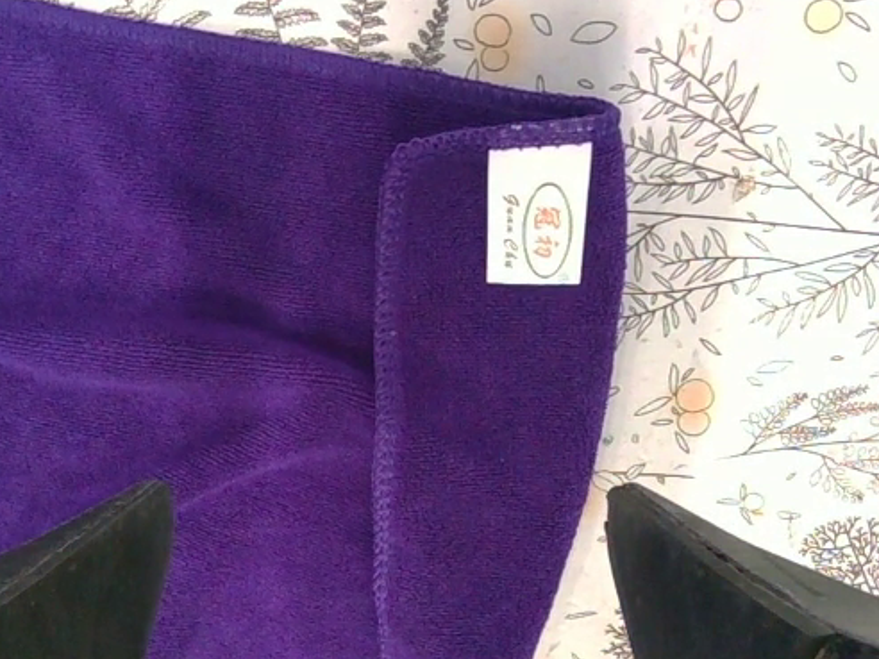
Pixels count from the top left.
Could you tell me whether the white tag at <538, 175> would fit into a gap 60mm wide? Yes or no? Yes.
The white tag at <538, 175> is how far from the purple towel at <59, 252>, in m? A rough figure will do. Roughly 0.13m.
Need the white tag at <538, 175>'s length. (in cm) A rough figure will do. Roughly 3cm.
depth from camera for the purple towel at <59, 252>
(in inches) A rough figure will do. Roughly 8in.
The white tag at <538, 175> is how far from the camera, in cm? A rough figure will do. Roughly 18cm.
